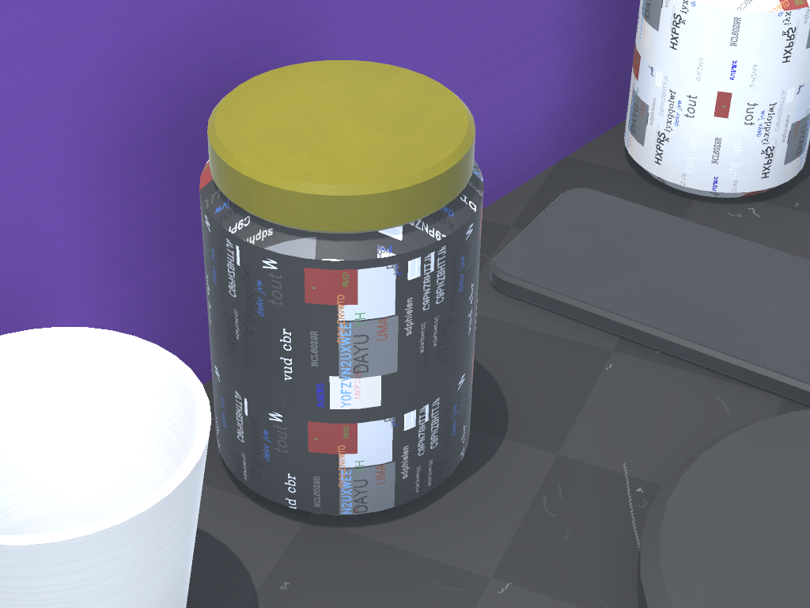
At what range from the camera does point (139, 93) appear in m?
0.438

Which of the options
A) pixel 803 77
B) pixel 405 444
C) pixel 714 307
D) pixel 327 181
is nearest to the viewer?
pixel 327 181

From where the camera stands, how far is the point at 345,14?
494 millimetres

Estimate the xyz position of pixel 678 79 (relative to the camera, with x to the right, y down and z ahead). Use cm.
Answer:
(10.4, -8.5, 59.0)

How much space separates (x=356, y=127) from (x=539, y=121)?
0.204 meters

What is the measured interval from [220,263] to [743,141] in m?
0.253

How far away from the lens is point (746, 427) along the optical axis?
1.560 feet

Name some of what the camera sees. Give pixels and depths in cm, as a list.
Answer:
- jar (342, 283): 40.9 cm

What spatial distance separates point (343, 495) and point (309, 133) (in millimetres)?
109

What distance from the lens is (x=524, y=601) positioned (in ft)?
1.443

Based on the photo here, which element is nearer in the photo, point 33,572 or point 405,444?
point 33,572

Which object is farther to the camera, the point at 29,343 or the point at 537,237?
the point at 537,237

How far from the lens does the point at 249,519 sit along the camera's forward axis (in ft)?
1.523

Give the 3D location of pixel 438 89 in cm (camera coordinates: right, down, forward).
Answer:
(1.0, -6.1, 44.0)

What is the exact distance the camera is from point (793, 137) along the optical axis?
1.981ft

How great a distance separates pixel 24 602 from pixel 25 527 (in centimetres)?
7.1

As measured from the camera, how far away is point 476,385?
51.8cm

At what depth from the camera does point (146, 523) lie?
1.178 feet
